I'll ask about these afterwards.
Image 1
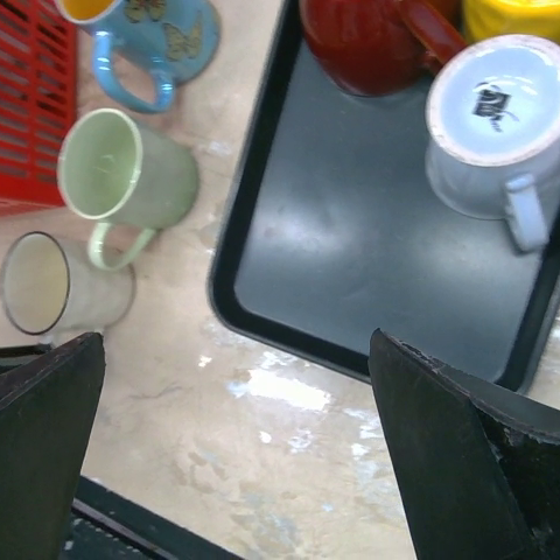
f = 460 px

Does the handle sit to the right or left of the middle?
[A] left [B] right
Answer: [A] left
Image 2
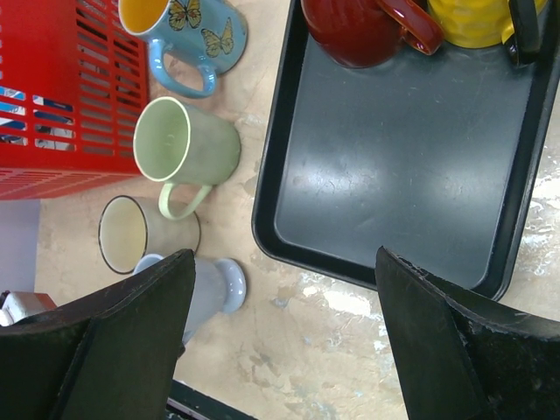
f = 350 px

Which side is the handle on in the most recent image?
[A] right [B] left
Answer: [B] left
